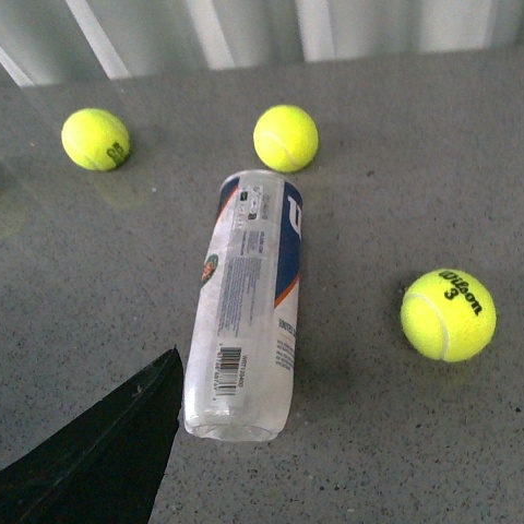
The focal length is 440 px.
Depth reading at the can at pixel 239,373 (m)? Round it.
0.27
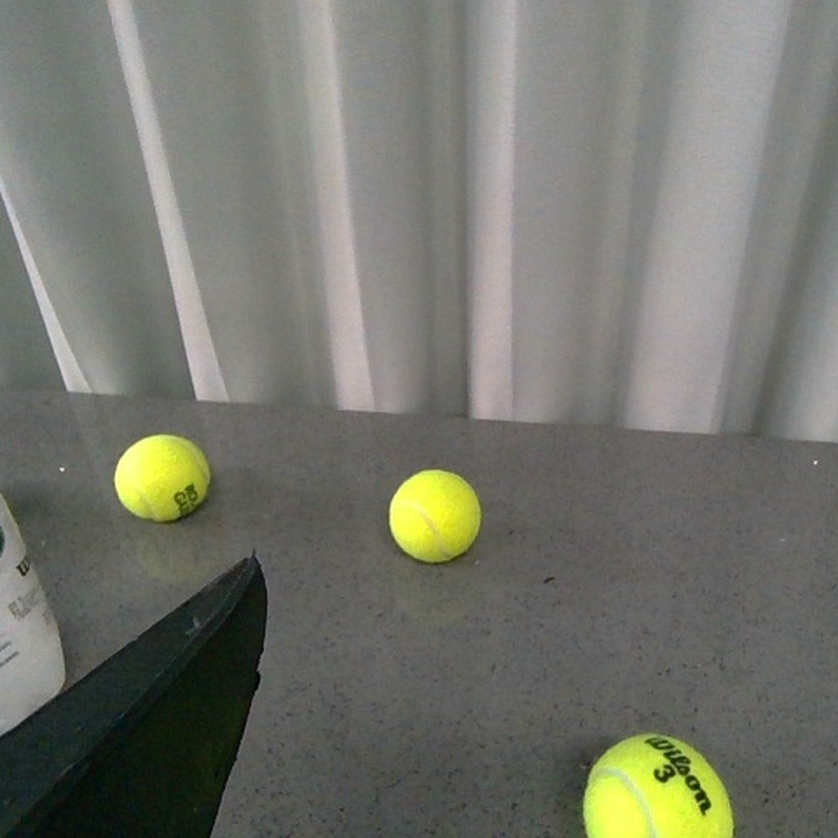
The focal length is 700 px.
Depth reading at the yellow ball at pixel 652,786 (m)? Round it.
0.30
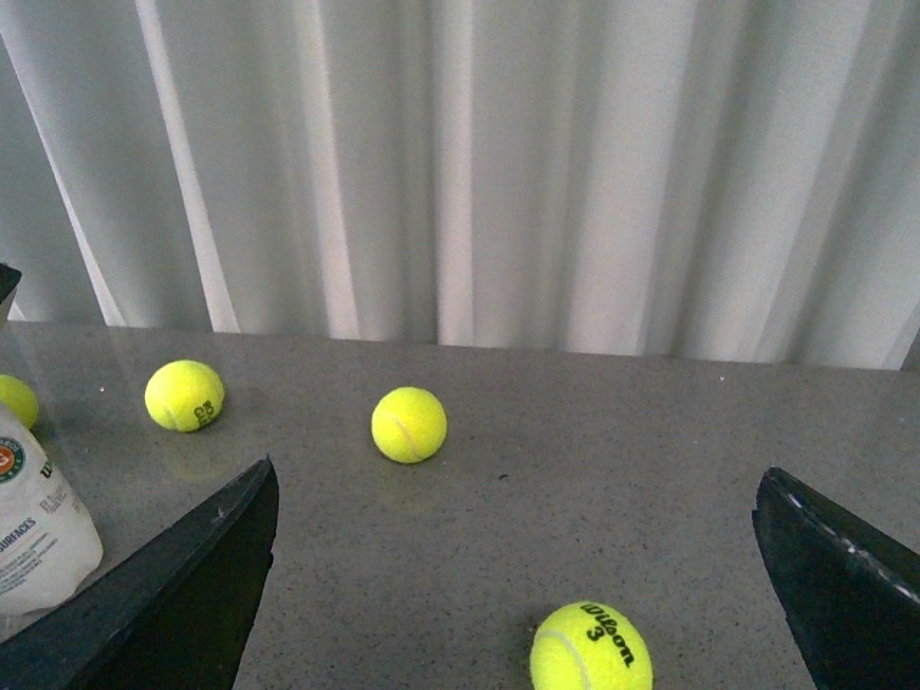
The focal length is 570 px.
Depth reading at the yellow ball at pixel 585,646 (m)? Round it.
0.30
